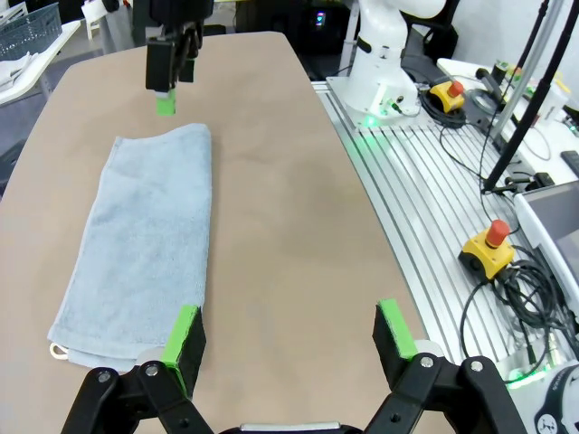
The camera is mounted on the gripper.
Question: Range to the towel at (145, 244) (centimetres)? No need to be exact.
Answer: 38 cm or so.

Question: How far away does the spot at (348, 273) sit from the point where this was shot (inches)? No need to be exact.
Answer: 15 in or so.

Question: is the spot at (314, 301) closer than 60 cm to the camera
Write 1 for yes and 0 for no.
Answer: 1

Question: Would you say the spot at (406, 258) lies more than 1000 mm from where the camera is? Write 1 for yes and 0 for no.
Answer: 0

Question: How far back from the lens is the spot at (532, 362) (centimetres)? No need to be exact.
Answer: 39 cm or so.

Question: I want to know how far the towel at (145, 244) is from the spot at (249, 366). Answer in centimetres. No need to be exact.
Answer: My estimate is 19 cm.

